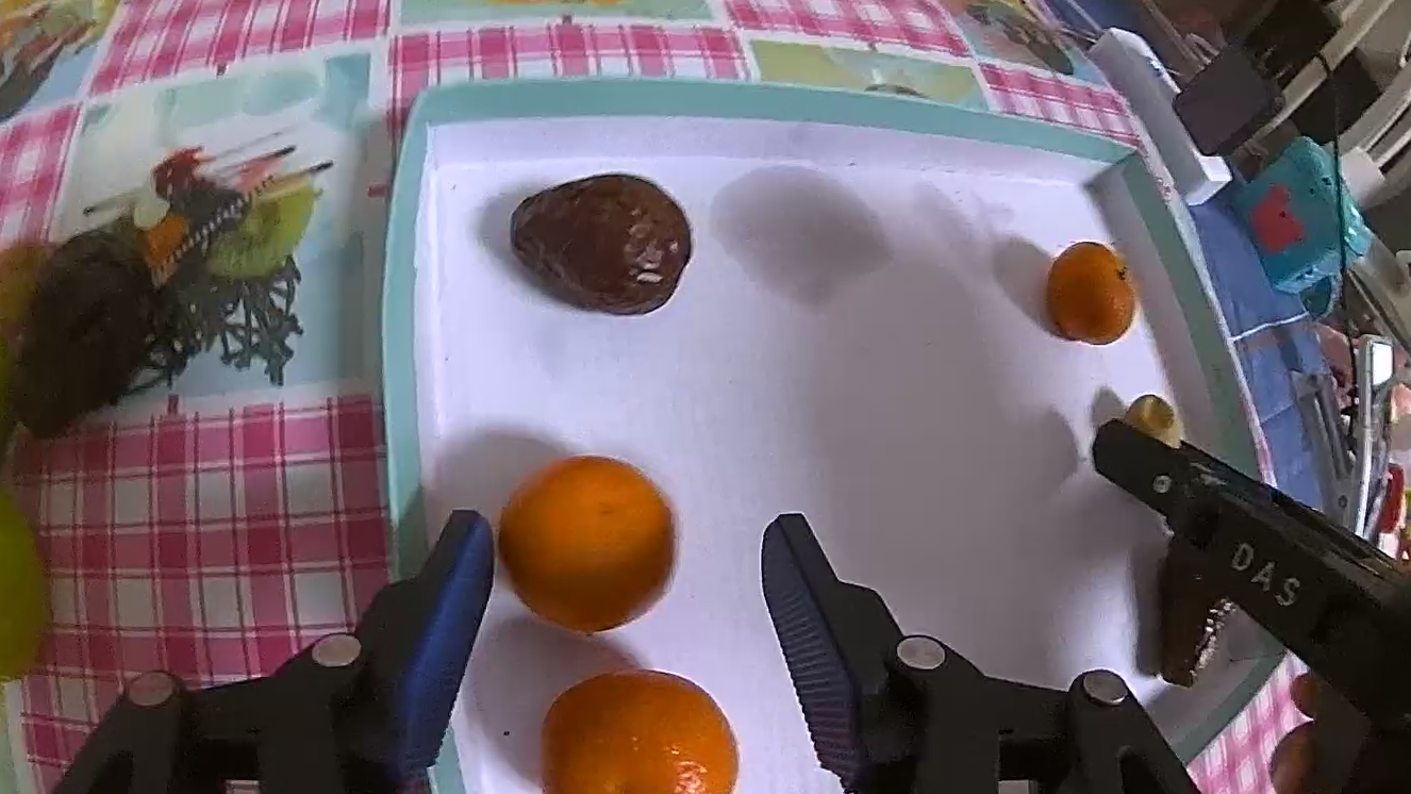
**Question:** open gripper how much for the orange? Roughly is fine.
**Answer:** Looks like 0.03 m.

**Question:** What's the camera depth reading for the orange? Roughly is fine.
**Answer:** It's about 0.11 m away.

